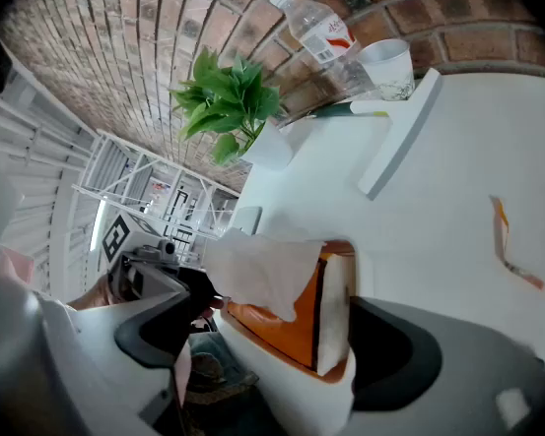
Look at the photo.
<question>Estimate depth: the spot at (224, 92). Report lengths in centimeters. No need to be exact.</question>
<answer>approx. 18 centimetres</answer>
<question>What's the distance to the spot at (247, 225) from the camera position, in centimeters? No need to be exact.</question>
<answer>approx. 35 centimetres</answer>
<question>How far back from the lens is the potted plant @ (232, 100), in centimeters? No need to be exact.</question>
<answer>approx. 19 centimetres</answer>
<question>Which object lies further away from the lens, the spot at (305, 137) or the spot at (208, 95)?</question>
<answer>the spot at (305, 137)</answer>
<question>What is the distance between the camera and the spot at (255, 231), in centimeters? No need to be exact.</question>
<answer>approx. 33 centimetres</answer>
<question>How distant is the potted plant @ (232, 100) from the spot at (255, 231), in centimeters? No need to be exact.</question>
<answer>approx. 25 centimetres</answer>
